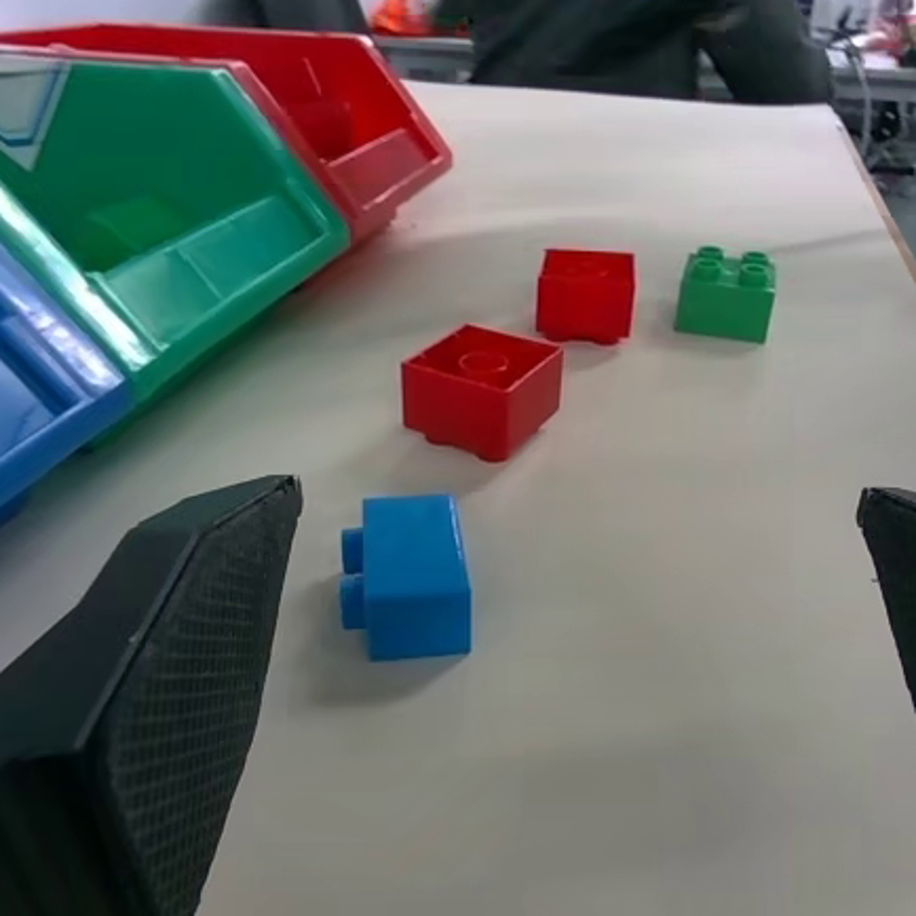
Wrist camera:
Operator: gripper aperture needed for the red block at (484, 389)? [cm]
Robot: 4.4 cm
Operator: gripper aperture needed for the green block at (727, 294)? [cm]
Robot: 3.2 cm
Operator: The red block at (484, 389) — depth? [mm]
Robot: 208 mm
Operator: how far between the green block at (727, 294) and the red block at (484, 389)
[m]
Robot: 0.121 m
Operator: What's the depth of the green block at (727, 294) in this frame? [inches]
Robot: 11.3 in
